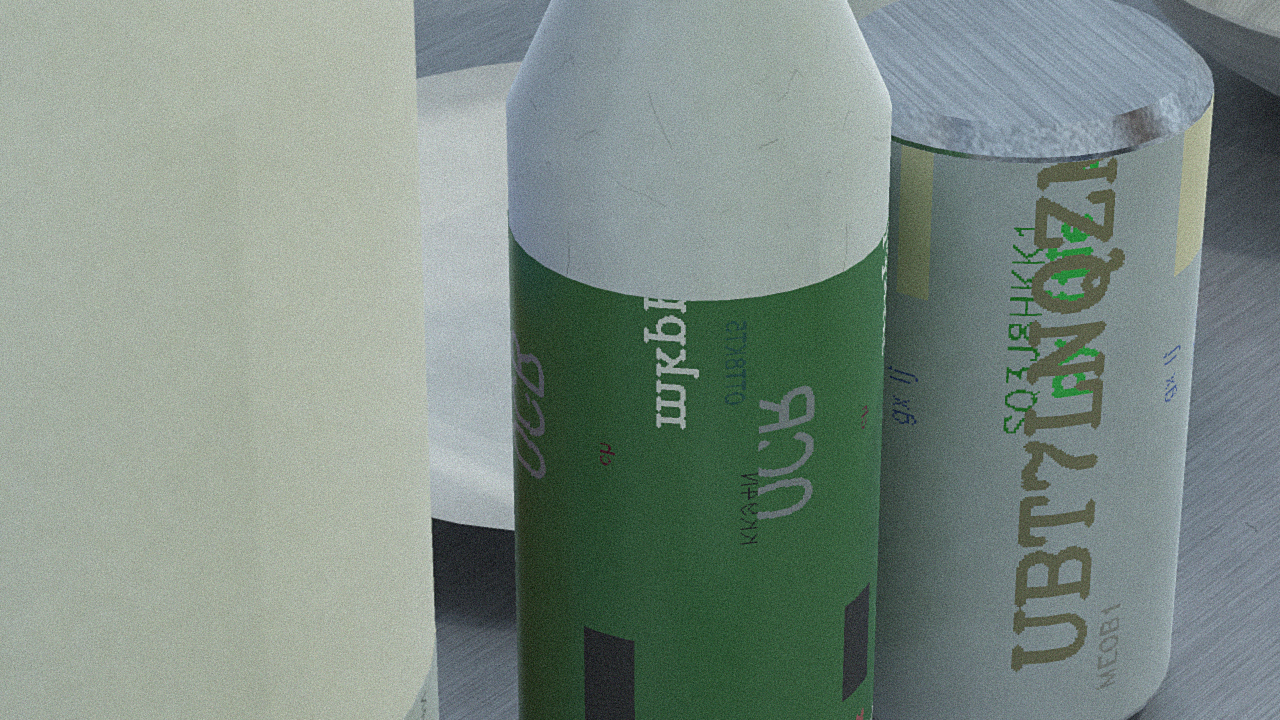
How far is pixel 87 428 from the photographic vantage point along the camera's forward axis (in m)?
0.335

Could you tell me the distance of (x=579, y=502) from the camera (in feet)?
1.890

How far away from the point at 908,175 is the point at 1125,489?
0.071 m

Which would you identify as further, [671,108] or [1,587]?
[671,108]

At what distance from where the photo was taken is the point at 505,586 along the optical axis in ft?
2.289

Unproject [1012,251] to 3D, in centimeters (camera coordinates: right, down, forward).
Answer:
(6.0, -1.8, 59.6)

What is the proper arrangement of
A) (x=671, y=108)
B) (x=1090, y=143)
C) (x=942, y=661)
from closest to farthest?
(x=671, y=108) → (x=1090, y=143) → (x=942, y=661)

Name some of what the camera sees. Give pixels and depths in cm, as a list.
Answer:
- can (1035, 354): 60.5 cm

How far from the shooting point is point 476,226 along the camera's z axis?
825 millimetres

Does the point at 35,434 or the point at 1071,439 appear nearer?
the point at 35,434

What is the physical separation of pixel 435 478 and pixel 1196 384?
0.167 m

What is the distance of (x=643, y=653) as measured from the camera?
22.95 inches

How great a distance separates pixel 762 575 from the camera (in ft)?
1.892

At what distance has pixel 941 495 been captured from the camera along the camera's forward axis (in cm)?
62.0

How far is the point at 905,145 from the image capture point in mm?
595

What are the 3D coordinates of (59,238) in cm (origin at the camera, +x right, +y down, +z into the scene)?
(-5.1, -1.1, 32.5)

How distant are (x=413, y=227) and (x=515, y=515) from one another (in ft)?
0.778

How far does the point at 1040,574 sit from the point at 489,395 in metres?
0.166
